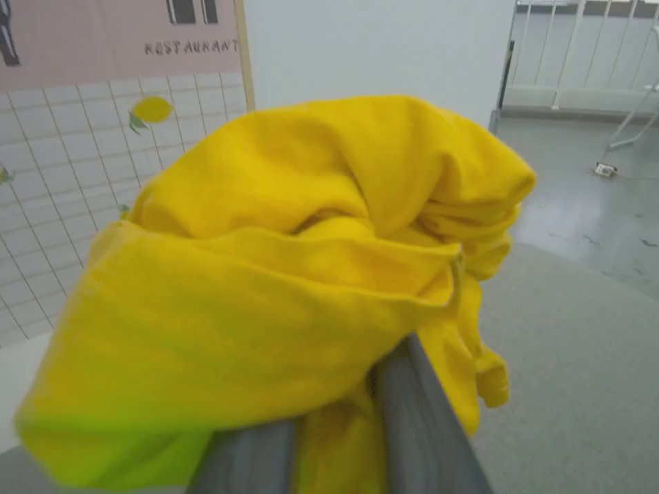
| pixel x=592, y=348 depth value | 40.9 cm |
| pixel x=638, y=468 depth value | 28.4 cm |
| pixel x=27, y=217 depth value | 52.6 cm |
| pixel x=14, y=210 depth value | 51.1 cm |
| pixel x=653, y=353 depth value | 40.4 cm |
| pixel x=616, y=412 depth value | 33.1 cm |
